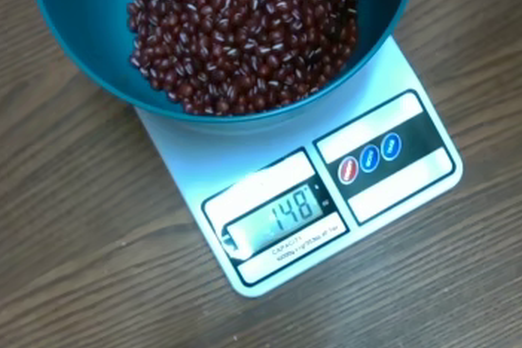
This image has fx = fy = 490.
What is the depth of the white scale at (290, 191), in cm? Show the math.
True size ≈ 15.1 cm
Opposite edges: (189, 208), (419, 84)
Apparent size = √((419 − 189)² + (208 − 84)²) = 261 px
Depth = focal length × true size / apparent size = 490 × 15.1 / 261 = 28.3 cm
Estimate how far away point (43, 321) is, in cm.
28.5
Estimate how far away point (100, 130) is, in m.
0.300
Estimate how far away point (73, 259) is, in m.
0.290
